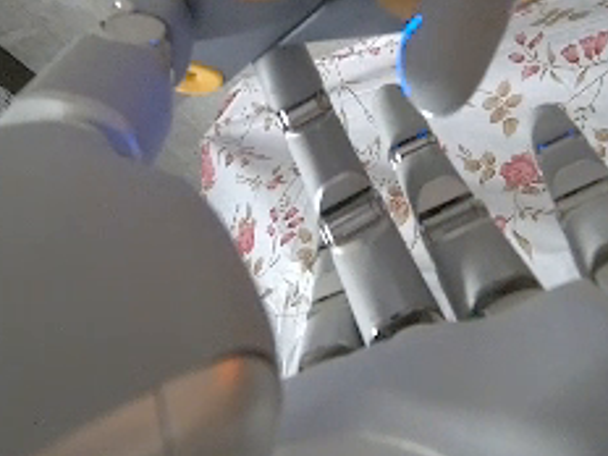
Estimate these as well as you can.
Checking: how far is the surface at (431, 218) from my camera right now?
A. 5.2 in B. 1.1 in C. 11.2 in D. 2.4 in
A. 5.2 in

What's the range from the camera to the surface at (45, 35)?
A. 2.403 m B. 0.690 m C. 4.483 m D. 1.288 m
D. 1.288 m

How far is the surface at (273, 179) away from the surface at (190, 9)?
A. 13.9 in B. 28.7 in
B. 28.7 in

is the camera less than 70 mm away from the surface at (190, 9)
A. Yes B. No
B. No

